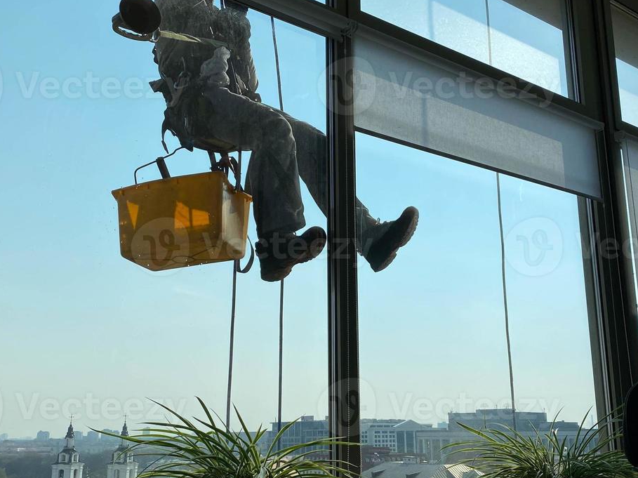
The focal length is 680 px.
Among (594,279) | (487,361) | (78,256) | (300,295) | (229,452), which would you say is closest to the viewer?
(229,452)

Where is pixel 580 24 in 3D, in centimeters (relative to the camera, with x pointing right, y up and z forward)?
(140, 114, 364)

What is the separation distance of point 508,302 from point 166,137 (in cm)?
161

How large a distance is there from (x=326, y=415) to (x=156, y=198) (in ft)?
3.06

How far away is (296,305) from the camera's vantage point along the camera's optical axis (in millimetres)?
2335

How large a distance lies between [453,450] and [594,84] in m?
2.14

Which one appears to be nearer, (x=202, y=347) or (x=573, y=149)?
(x=202, y=347)

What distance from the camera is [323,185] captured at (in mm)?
2476

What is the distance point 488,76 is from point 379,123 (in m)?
0.73

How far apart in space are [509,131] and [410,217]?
3.05 feet

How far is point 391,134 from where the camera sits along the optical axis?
264 cm

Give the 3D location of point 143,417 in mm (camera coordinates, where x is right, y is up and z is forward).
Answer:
(-501, -510, 1931)

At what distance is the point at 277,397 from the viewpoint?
221 cm

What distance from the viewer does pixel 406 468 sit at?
2.40 metres

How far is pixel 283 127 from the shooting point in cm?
220

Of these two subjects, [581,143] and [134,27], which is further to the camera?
[581,143]

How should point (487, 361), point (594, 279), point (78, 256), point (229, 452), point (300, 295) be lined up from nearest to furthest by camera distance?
point (229, 452) < point (78, 256) < point (300, 295) < point (487, 361) < point (594, 279)

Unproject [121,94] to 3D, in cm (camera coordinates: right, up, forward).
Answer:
(-62, 45, 216)

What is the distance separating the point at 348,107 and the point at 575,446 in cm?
147

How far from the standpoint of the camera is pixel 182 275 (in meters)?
2.14

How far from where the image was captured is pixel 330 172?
8.19ft

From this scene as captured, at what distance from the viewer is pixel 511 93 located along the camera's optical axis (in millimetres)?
3112

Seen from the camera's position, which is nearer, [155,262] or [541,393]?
[155,262]
